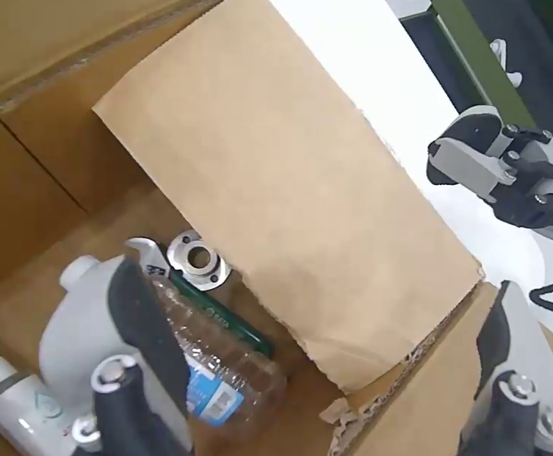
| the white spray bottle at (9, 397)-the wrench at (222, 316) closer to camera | The white spray bottle |
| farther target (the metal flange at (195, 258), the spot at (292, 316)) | The metal flange at (195, 258) |
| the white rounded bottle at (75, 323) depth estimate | 92 millimetres |
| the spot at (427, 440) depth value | 162 millimetres |
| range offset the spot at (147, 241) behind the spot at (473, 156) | 108 millimetres |
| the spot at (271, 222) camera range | 207 millimetres |
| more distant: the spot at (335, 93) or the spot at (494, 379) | The spot at (335, 93) |
